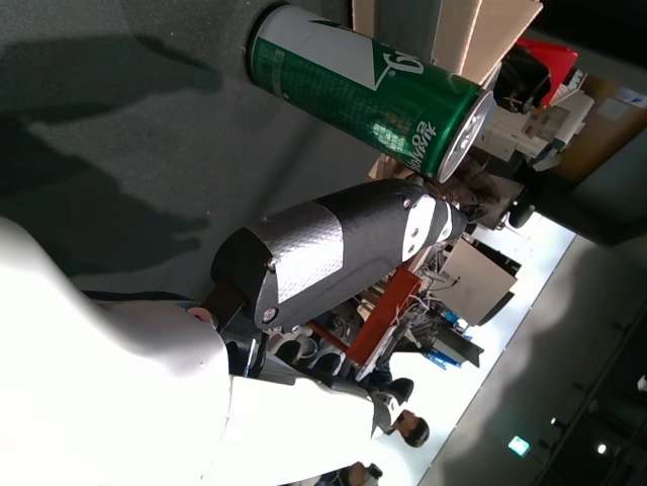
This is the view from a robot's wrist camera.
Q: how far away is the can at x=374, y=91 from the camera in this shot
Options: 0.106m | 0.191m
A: 0.191m
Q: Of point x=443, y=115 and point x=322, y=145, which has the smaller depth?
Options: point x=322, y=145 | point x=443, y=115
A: point x=443, y=115
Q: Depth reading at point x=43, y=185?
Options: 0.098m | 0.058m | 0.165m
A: 0.165m
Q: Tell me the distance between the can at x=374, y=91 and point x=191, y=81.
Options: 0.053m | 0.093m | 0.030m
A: 0.093m
